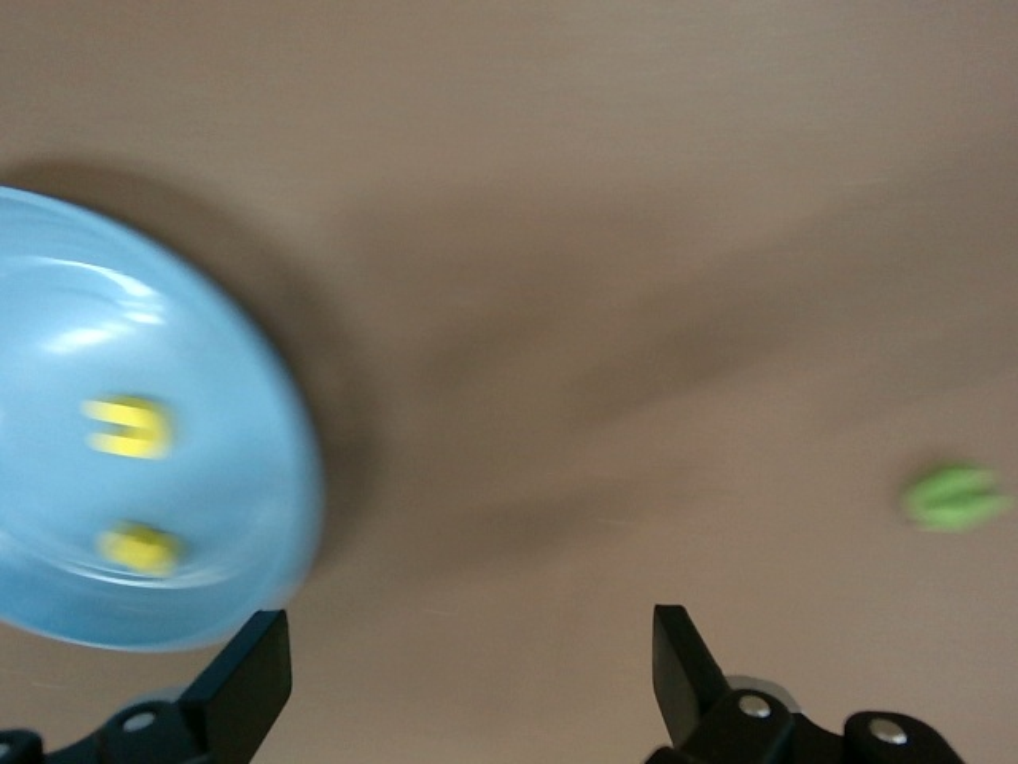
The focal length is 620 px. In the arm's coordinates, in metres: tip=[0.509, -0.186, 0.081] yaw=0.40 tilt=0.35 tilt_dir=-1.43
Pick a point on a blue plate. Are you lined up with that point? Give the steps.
Blue plate: at (161, 468)
Spot straight below the gripper: (507, 450)
Offset right in the picture ≈ -0.145 m
Offset up in the picture ≈ -0.009 m
Picture right, in the arm's axes = (cos(yaw), sin(yaw)) = (cos(0.40), sin(0.40)) = (0.921, 0.389)
Picture up, in the arm's axes = (-sin(yaw), cos(yaw)) = (-0.389, 0.921)
Move = offset right × picture right + offset up × picture up = -0.145 × (0.921, 0.389) + (-0.009) × (-0.389, 0.921) = (-0.130, -0.065) m
Goal = tip + move = (0.509, -0.186) + (-0.130, -0.065) = (0.379, -0.251) m
Distance to move = √((-0.130)² + (-0.065)²) = 0.145 m
Lined up (within 0.02 m)? 0.145 ≥ 0.02, so no
